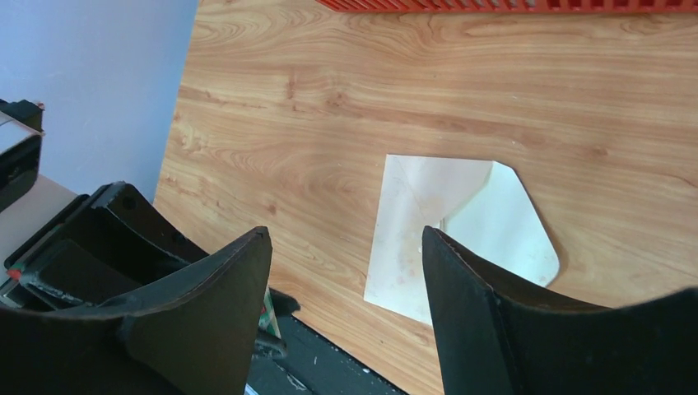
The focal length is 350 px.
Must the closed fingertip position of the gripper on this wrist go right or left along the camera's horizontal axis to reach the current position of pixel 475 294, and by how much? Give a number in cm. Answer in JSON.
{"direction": "right", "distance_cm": 3.7}

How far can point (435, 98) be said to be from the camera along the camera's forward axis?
1.171 feet

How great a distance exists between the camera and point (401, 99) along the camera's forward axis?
381 mm

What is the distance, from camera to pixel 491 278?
0.089 m

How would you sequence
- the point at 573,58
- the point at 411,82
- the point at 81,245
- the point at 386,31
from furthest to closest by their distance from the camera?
the point at 386,31, the point at 411,82, the point at 573,58, the point at 81,245

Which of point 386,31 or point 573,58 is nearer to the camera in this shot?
point 573,58

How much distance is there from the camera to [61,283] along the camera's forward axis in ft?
0.484

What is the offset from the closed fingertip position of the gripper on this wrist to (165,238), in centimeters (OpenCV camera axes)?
(-9.3, 0.5, 4.4)

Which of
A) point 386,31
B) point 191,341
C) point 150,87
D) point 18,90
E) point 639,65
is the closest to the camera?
point 191,341

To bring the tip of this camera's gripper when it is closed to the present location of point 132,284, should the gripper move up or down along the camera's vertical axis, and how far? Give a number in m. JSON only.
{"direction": "down", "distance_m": 0.025}

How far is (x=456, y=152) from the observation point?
0.338 m

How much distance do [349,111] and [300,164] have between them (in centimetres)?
9.7

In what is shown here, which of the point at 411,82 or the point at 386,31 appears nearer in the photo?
the point at 411,82

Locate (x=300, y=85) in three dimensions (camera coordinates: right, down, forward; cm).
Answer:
(-6.0, -14.9, 47.8)

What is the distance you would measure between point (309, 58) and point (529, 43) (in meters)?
0.272

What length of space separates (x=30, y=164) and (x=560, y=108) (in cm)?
34.8

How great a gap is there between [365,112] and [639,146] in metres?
0.253

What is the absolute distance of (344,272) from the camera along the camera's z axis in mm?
404

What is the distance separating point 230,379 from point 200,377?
0.024m

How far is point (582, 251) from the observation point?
27.0cm

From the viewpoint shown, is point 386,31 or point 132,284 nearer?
point 132,284

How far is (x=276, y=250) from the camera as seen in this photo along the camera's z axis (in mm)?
474

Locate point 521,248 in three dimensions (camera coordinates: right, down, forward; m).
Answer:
(0.147, 0.045, 0.293)

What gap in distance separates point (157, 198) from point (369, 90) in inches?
19.89

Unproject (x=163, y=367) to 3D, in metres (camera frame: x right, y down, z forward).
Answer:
(-0.034, 0.032, 0.064)

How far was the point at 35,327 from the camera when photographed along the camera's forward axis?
42 mm

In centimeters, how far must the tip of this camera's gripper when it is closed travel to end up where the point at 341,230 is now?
26.5
